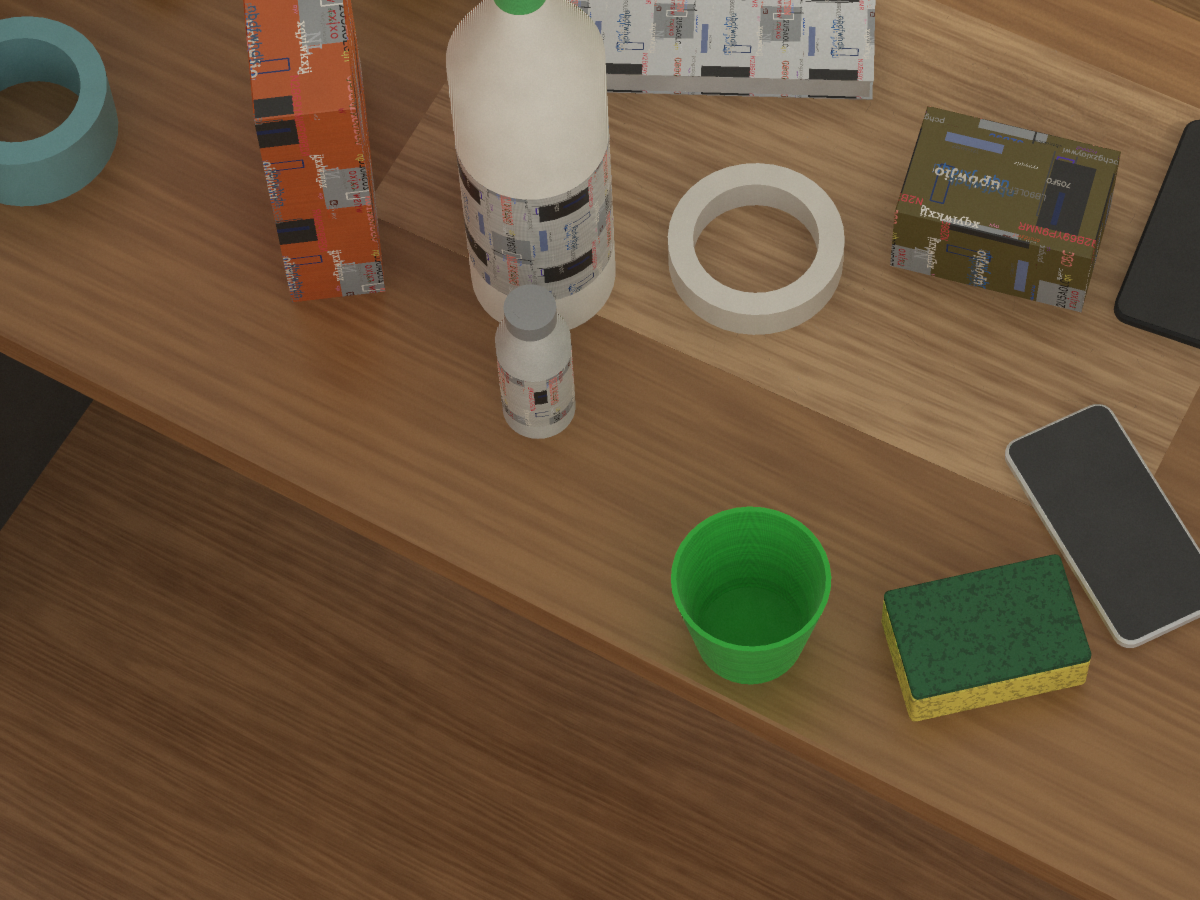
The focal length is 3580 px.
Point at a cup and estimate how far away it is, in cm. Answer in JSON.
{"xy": [750, 591], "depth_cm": 207.1}
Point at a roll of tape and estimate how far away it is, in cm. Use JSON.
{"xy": [761, 192], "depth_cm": 218.2}
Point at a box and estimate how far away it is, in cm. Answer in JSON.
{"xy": [315, 144], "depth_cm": 202.2}
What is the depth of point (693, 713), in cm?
281.9
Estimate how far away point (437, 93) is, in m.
2.240
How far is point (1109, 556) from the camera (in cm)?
207.0
